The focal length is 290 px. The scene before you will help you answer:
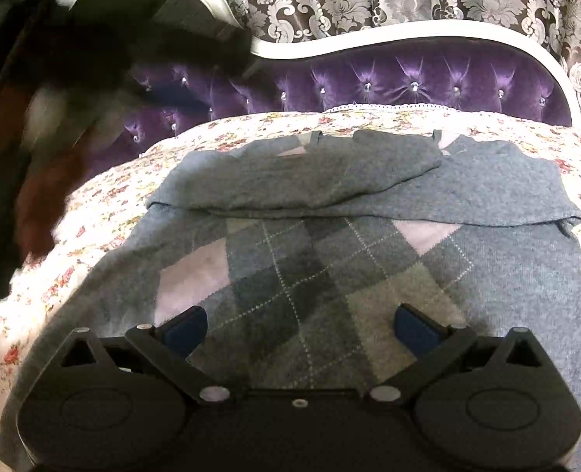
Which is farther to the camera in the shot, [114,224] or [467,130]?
[467,130]

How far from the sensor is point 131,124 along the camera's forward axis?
61.1cm

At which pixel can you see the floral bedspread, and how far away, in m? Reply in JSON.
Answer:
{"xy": [104, 205], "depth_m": 0.366}

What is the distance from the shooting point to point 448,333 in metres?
0.08

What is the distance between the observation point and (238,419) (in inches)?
1.92

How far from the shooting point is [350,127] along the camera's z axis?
41.5cm

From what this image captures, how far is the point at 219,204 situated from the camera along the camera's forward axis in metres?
0.25

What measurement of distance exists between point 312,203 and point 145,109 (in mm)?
610

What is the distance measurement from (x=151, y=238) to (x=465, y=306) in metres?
0.24

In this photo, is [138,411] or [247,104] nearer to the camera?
[138,411]

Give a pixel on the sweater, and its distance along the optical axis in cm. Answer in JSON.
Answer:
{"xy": [298, 259], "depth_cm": 17.9}

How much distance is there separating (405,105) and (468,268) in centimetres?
44.0

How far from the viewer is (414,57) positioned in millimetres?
435

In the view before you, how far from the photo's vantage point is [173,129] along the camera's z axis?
0.66 metres

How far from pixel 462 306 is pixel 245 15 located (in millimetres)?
727

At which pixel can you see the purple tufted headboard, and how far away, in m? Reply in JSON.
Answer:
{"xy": [414, 81], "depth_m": 0.454}

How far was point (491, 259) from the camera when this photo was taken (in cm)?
14.4

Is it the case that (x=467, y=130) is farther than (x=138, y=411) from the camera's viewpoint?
Yes

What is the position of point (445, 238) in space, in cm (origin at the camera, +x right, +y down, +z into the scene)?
(10.0, 0.1, 16.8)

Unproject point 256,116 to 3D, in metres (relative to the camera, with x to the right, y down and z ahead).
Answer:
(-0.066, -0.232, 0.524)

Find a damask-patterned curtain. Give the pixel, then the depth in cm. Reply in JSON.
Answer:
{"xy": [375, 3], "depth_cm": 42.1}
